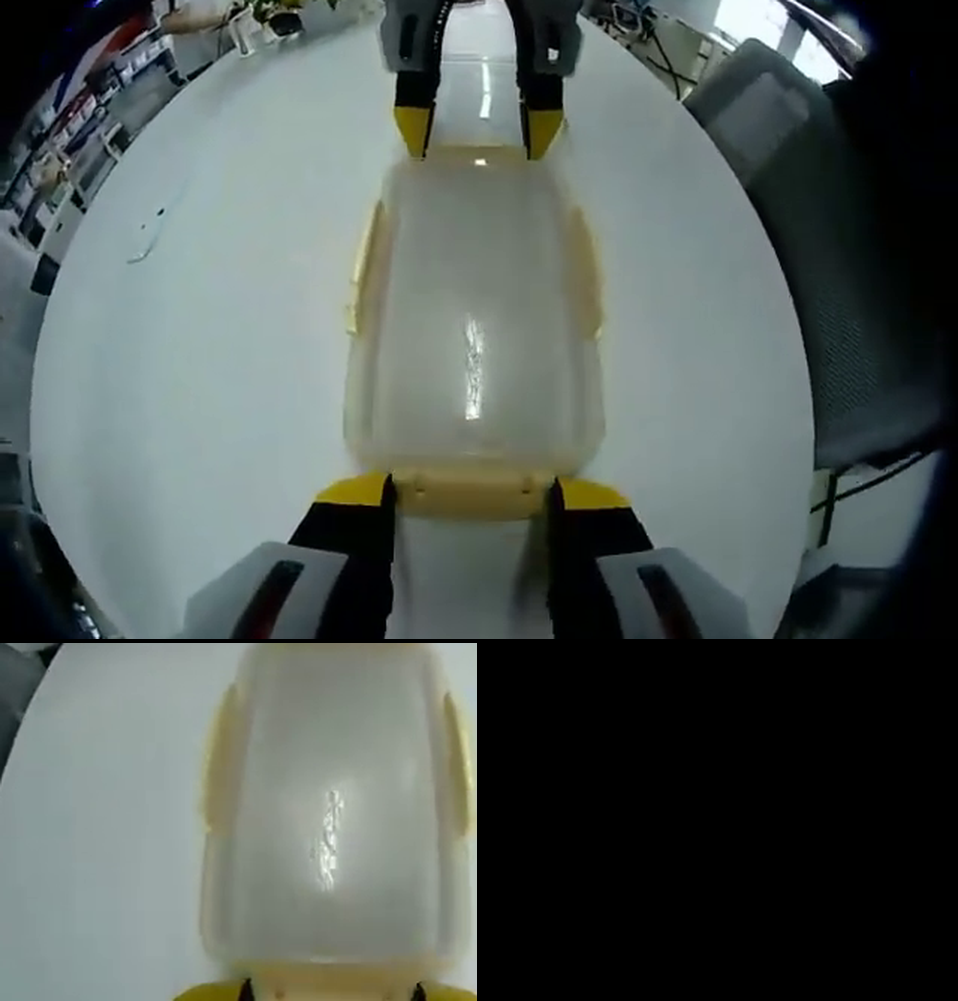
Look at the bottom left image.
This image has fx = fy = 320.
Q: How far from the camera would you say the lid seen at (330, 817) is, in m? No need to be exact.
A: Around 0.13 metres.
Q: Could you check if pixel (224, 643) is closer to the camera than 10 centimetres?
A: Nope.
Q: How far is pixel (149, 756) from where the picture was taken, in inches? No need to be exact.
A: Depth: 7 inches.
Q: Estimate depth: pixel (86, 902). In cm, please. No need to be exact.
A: About 16 centimetres from the camera.
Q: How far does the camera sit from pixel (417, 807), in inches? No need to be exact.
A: Around 5 inches.
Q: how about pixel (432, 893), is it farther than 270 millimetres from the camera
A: Nope.
